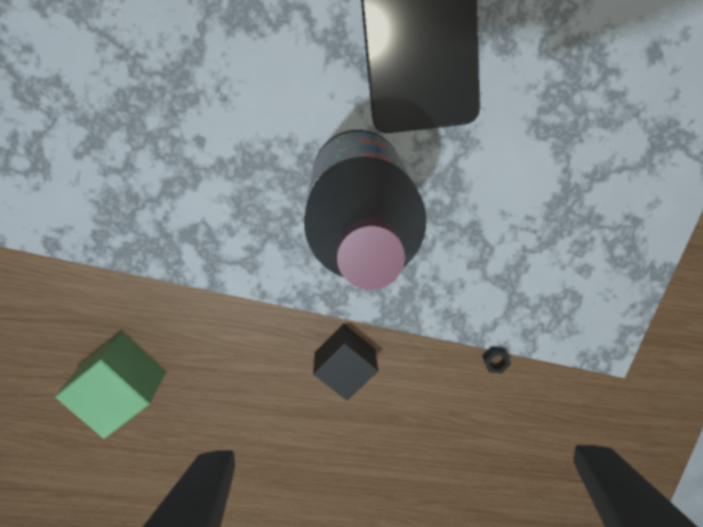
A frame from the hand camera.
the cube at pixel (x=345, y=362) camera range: 45.0 centimetres.
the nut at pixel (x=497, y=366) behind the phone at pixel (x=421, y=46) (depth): 8.9 centimetres.
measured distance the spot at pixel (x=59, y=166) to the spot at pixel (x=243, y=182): 12.9 centimetres.
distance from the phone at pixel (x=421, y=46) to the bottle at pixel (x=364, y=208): 16.9 centimetres.
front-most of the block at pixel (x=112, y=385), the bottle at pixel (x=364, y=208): The bottle.
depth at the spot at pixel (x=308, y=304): 47.1 centimetres.
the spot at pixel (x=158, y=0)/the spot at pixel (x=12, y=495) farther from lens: The spot at pixel (x=12, y=495).
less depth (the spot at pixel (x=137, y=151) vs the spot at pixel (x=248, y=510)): The spot at pixel (x=137, y=151).
